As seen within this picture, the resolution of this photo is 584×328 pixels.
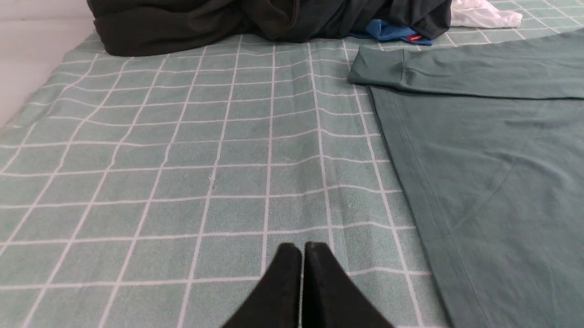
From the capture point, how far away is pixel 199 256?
0.941ft

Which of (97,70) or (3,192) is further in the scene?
(97,70)

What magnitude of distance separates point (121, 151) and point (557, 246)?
36.3 cm

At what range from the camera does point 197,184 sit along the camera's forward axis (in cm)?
34.6

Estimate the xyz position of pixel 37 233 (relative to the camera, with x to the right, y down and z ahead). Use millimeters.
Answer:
(-192, 48, 310)

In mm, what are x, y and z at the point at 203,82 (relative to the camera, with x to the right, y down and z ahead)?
(-108, -104, 492)

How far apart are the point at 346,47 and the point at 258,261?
36.2 centimetres

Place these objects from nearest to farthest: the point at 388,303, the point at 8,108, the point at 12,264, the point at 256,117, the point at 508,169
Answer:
1. the point at 388,303
2. the point at 12,264
3. the point at 508,169
4. the point at 256,117
5. the point at 8,108

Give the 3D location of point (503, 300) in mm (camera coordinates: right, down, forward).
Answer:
(125, 79, 247)

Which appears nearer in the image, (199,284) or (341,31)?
(199,284)

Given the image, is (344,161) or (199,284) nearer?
(199,284)

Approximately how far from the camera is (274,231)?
0.30m

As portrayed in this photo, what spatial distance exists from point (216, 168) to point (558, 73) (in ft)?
1.29

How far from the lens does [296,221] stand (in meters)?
0.31

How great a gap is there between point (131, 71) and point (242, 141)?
0.741ft

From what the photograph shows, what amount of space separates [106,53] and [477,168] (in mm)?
494

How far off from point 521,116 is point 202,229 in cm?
31.6

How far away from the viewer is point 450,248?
0.28 metres

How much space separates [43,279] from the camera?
0.911 feet

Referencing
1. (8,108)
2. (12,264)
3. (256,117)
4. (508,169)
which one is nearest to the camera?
(12,264)

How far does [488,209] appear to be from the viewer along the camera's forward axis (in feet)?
1.00

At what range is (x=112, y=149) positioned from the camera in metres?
0.39

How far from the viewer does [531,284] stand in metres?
0.26
